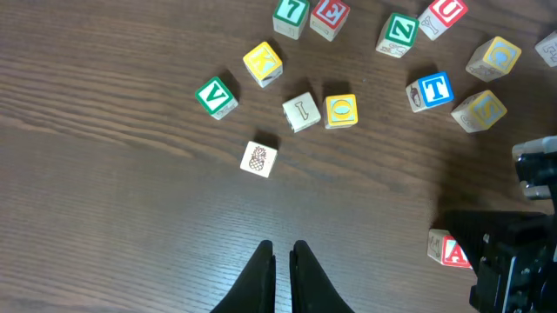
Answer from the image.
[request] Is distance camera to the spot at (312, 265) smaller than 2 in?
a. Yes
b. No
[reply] b
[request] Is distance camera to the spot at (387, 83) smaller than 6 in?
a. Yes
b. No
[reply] b
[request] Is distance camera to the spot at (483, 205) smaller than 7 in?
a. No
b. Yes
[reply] a
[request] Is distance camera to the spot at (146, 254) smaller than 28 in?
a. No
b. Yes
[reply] b
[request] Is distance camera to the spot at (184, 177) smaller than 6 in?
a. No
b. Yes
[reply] a
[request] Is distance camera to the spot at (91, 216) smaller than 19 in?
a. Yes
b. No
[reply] a
